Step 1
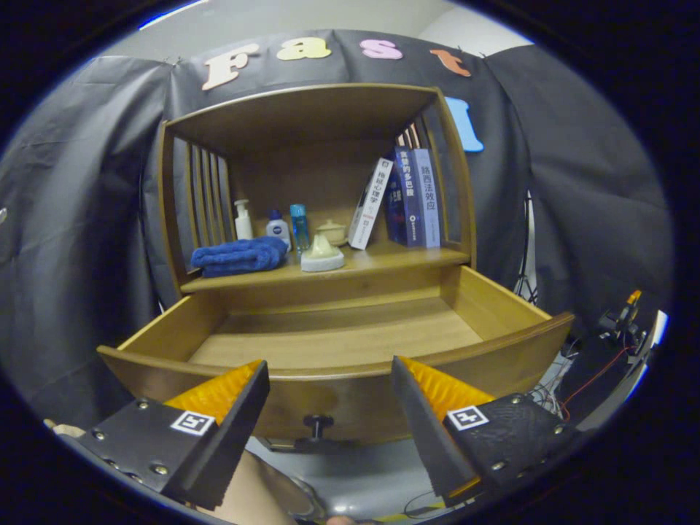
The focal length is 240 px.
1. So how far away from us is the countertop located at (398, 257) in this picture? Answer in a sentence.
It's 17.4 inches away.
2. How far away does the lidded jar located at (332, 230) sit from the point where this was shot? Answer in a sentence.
That's 23.6 inches.
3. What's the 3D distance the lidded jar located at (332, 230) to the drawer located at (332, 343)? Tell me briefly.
Looks like 13.2 inches.
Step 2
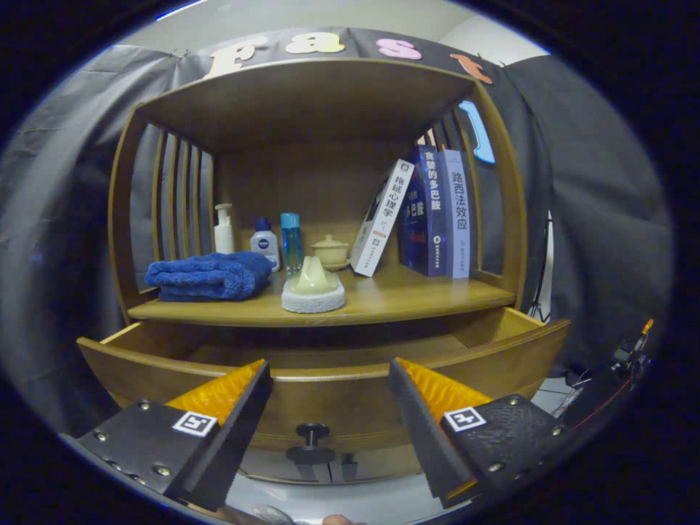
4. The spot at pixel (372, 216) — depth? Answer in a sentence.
The depth is 18.2 inches.
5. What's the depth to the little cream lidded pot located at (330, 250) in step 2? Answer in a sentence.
It's about 18.6 inches away.
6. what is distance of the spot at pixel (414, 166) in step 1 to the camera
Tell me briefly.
Somewhere near 18.9 inches.
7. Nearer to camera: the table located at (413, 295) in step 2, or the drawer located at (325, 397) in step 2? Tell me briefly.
Should be the drawer.
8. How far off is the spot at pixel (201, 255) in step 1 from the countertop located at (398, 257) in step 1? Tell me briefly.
Roughly 15.0 inches.
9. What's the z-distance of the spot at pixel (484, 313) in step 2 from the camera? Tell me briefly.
11.8 inches.
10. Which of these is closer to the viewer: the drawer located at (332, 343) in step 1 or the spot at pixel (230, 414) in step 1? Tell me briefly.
The spot at pixel (230, 414) in step 1, it seems.
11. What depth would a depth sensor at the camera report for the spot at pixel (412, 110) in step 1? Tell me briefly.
About 17.1 inches.
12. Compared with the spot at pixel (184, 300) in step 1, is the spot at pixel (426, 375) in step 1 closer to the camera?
Yes.
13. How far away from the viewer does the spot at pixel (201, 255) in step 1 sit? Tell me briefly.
Approximately 15.8 inches.
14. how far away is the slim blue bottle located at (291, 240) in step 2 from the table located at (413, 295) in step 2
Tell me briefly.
Looks like 11.7 inches.
